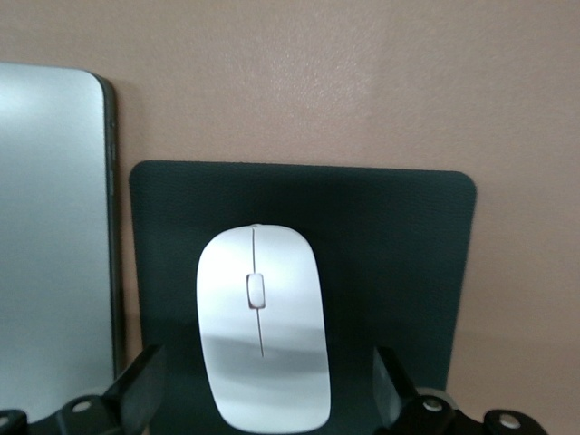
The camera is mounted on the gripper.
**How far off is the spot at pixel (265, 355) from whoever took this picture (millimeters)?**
The depth is 155 millimeters.

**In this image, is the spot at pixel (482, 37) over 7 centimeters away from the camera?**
Yes.

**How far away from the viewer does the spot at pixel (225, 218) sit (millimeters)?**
Close to 162 millimeters.

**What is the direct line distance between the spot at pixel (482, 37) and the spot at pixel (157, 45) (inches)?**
Roughly 5.2 inches.

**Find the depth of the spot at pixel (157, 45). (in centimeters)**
14.5 centimeters from the camera.

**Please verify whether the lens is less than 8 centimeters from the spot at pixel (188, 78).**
No.

